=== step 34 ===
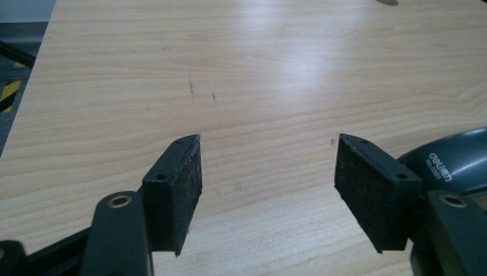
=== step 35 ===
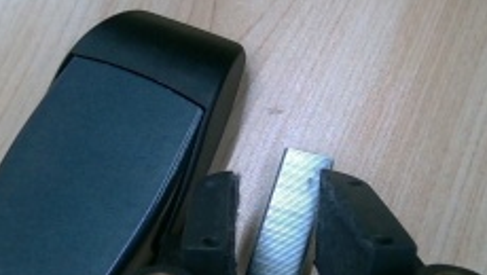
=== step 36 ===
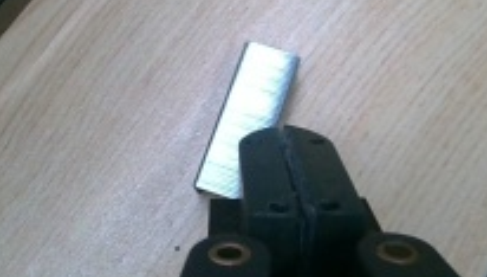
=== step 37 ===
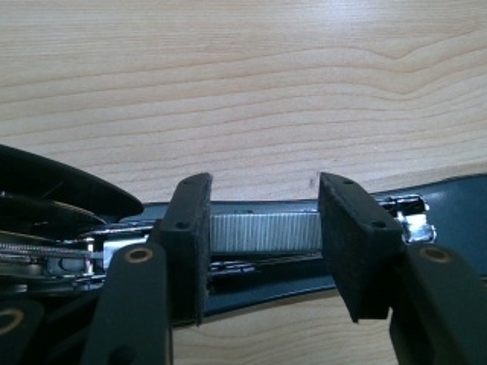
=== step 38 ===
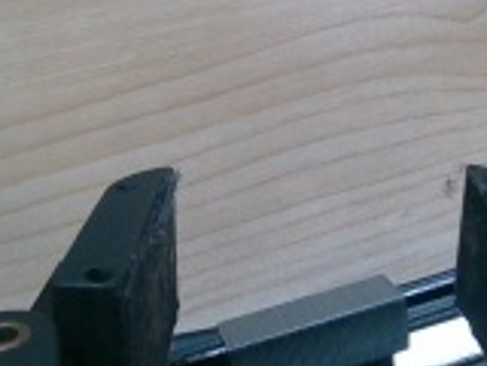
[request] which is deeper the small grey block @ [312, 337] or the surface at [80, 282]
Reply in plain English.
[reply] Checking the small grey block @ [312, 337] against the surface at [80, 282], the farther from the camera turns out to be the small grey block @ [312, 337].
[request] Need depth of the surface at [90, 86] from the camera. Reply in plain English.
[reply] The range from the camera to the surface at [90, 86] is 21.0 cm.
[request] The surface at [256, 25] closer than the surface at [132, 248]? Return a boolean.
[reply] False
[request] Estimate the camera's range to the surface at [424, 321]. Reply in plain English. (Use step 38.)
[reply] From the lens, the surface at [424, 321] is about 12.4 cm away.
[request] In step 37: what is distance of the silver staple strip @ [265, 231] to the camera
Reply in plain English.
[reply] The silver staple strip @ [265, 231] sits 9.4 cm from the camera.
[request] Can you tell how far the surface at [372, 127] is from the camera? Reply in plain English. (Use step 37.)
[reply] The range from the camera to the surface at [372, 127] is 18.5 cm.
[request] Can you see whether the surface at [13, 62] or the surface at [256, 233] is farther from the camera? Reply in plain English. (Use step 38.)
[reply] Of the surface at [13, 62] and the surface at [256, 233], the one sitting further away is the surface at [13, 62].
